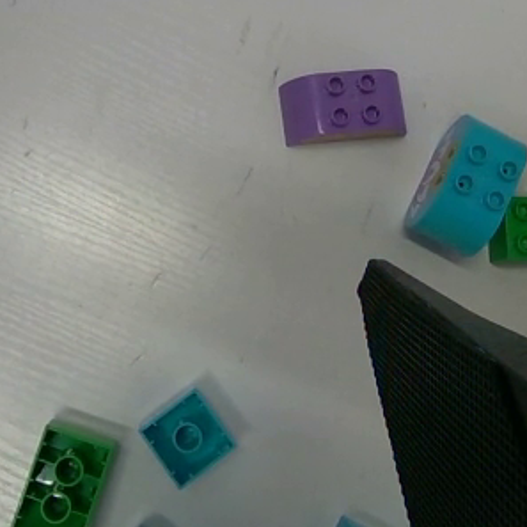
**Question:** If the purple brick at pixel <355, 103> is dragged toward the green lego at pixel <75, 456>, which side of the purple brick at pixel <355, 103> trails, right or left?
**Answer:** Right

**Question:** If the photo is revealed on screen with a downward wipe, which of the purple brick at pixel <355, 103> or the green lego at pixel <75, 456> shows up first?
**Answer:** The purple brick

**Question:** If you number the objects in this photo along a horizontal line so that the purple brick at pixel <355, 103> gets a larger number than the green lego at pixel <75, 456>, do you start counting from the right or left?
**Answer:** Left

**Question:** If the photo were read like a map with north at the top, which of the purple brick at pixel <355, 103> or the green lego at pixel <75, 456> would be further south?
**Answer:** The green lego

